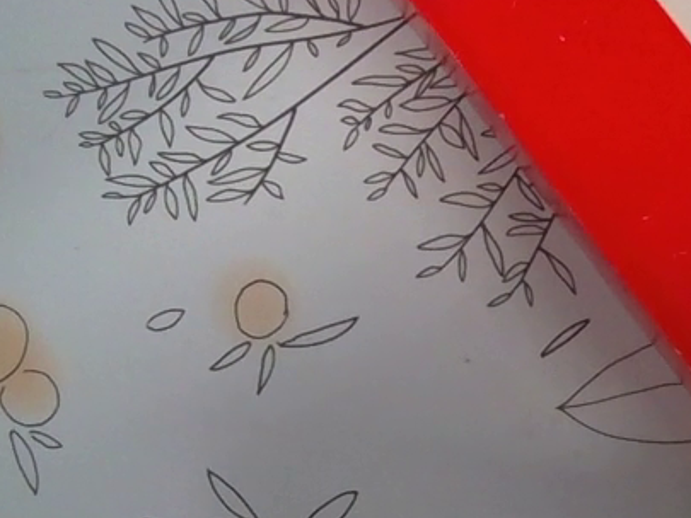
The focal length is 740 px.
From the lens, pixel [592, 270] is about 9.5 cm away.
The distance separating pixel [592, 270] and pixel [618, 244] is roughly 1.6 cm.
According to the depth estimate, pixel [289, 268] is 10.5 cm from the camera.
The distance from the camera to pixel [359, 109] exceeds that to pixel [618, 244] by 2.3 cm.
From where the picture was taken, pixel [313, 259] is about 10.4 cm away.
